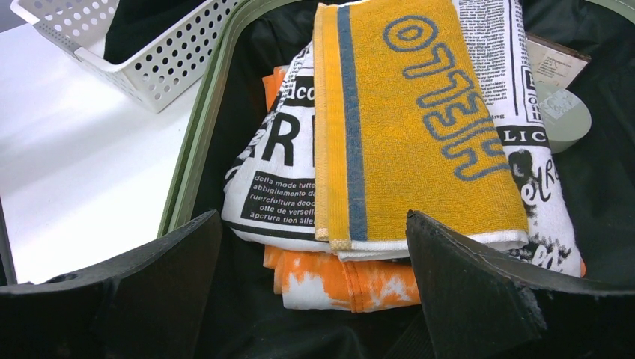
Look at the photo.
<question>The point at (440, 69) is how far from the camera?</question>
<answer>26.5 cm</answer>
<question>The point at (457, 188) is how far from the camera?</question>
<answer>21.6 cm</answer>
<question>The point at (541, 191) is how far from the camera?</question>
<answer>21.3 cm</answer>
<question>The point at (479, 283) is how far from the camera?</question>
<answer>8.2 cm</answer>
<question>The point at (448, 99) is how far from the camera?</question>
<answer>25.2 cm</answer>
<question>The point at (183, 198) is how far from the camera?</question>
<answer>21.1 cm</answer>
